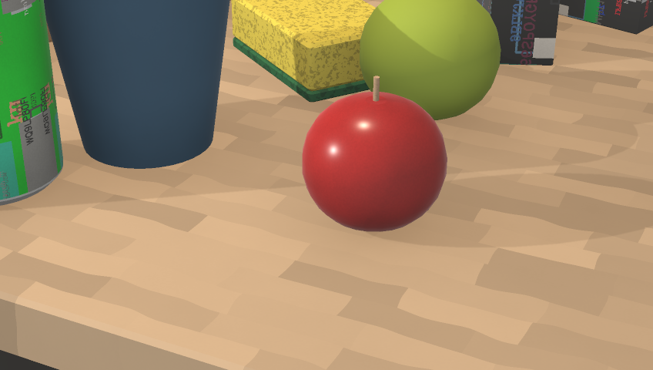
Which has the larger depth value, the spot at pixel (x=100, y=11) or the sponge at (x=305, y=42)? sponge at (x=305, y=42)
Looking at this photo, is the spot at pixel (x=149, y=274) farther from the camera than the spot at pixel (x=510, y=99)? No.
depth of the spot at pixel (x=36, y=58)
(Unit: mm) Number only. 466
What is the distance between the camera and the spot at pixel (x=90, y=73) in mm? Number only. 488
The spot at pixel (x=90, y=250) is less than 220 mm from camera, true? No.
